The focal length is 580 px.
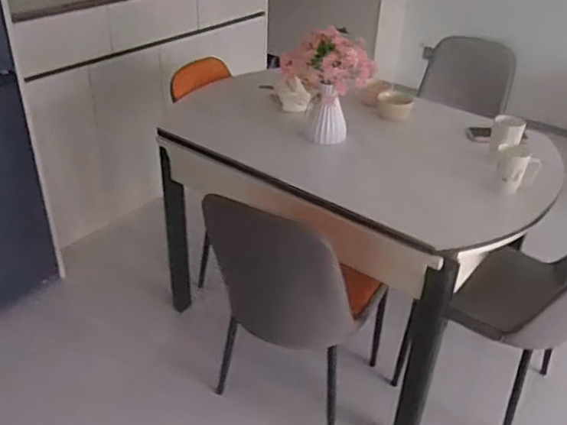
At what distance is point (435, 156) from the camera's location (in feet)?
5.79

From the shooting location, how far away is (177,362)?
2.36m

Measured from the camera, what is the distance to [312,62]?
1.51 meters

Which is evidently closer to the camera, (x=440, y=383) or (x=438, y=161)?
(x=438, y=161)

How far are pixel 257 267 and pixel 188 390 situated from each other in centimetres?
108.9

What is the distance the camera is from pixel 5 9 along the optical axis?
1749 mm

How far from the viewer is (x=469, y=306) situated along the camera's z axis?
1.58 metres

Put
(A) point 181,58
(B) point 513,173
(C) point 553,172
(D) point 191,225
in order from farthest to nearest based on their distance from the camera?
(A) point 181,58, (D) point 191,225, (C) point 553,172, (B) point 513,173

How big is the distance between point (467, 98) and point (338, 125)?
1.04 meters

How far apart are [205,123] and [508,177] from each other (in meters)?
0.97

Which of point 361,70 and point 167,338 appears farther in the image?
point 167,338

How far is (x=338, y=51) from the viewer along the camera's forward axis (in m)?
1.50

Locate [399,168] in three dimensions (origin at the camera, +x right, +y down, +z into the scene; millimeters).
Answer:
(361, -138, 1804)

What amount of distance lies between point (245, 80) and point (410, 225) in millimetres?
743

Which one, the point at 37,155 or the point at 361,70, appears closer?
the point at 361,70

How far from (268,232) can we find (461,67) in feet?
4.79

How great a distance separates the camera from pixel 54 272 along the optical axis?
215.8 centimetres

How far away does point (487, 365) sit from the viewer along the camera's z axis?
2260mm

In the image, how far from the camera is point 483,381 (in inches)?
89.48

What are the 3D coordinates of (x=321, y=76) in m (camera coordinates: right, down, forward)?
(0.098, -0.350, 1.486)

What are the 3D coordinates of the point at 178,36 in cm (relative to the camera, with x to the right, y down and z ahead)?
(-46.8, -78.7, 257.6)

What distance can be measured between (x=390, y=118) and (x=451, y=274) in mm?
655

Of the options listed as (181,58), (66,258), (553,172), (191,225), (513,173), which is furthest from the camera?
(181,58)
